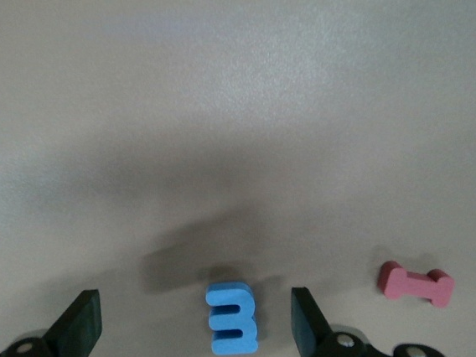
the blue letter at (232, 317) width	2.3 centimetres
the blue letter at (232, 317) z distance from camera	16.4 centimetres
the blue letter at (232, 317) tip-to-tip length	3.8 centimetres
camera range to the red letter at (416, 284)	15.8 centimetres
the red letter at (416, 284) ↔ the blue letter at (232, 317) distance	9.2 centimetres
